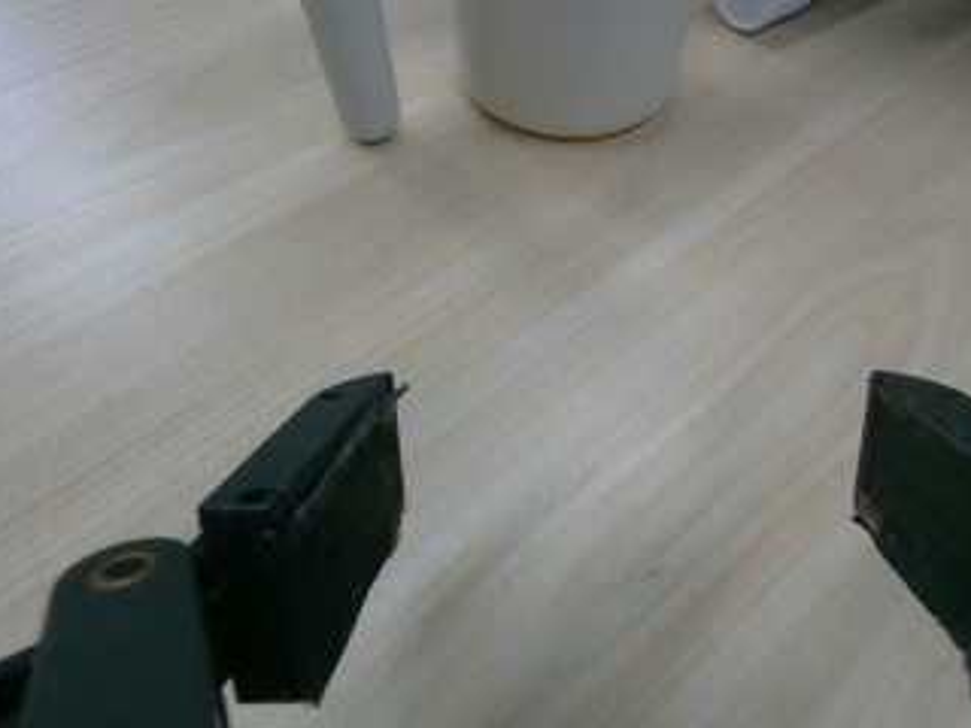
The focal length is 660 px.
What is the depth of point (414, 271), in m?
0.167
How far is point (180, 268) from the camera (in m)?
0.163
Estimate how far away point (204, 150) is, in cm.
18.8
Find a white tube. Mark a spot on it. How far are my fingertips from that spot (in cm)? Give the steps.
Where the fingertips would meet: pixel (636, 408), depth ≈ 11.4 cm
White tube: pixel (344, 53), depth ≈ 16.7 cm
Forward = object depth − fingertip depth = 16.7 − 11.4 = 5.3 cm
Right of the fingertips ≈ -7.0 cm
Down from the fingertips ≈ -8.7 cm
Total distance = √(forward² + right² + down²) = √(5.3² + (-7.0)² + (-8.7)²) = 12.4 cm
